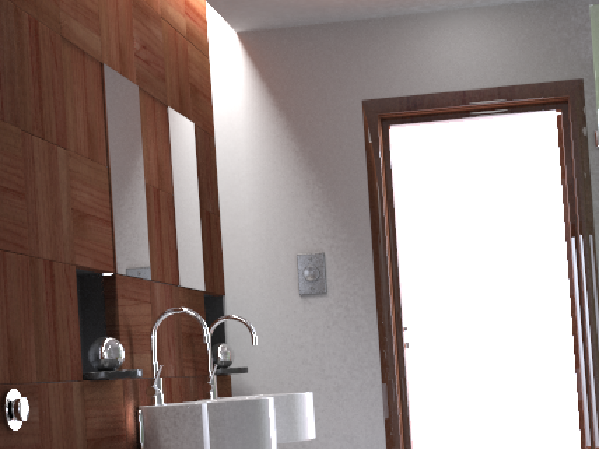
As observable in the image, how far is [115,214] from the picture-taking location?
247 cm

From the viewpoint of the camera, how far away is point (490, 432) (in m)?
2.28

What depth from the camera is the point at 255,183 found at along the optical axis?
95.2 inches

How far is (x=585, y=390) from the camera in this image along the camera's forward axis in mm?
2250

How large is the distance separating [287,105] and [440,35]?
1.05 ft

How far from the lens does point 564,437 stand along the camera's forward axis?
225 centimetres

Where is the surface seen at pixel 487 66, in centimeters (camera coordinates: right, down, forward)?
(35, -30, 235)

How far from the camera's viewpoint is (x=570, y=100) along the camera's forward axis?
2.32 metres

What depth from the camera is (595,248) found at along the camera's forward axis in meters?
2.28

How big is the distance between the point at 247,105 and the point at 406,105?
12.2 inches

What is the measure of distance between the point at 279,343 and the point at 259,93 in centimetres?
48

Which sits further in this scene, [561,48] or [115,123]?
[115,123]

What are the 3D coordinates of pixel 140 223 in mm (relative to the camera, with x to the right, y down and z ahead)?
(-308, -1, 2458)

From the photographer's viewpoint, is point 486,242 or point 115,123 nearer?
point 486,242

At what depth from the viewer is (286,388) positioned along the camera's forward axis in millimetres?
2364

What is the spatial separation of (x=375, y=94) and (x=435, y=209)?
0.25 m

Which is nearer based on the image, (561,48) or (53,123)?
(561,48)

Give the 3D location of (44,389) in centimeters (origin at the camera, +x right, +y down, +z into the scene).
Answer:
(-50, 33, 246)

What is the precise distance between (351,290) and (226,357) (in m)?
0.28

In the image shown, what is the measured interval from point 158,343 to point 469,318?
60 cm

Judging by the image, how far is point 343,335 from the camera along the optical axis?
235 cm
